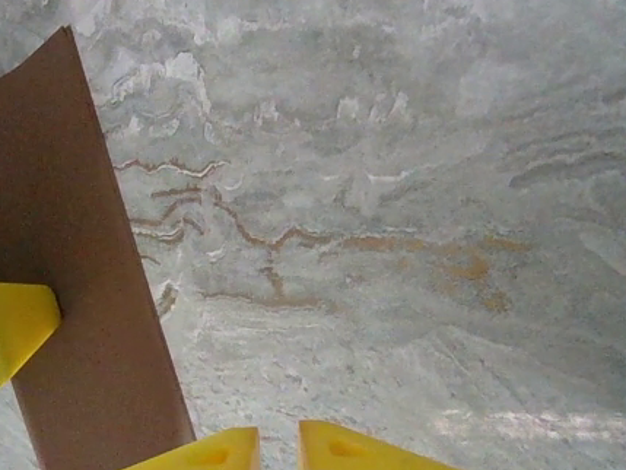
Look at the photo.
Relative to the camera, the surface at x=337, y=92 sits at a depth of 4.6 in.
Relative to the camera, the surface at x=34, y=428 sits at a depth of 10.7 in.
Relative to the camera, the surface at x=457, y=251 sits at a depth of 4.3 in.
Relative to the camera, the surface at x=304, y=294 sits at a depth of 5.4 in.
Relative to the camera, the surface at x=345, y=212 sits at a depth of 4.8 in.
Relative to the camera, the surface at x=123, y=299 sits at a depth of 7.3 in.
